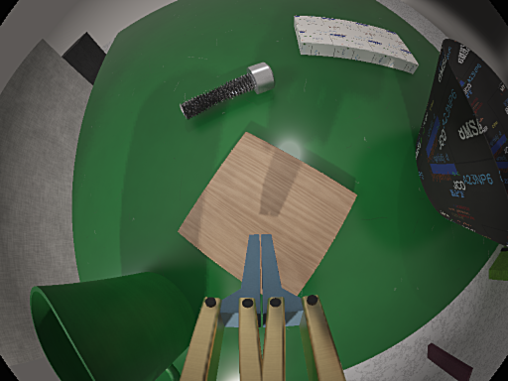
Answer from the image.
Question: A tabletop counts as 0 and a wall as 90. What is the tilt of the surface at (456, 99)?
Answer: 74 deg.

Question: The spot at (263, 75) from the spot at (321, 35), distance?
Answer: 12.1 cm.

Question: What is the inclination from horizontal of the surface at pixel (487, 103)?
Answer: 70 deg.

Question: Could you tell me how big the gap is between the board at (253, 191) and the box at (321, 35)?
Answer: 14.0 cm.

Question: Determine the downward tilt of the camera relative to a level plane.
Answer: 75 deg.

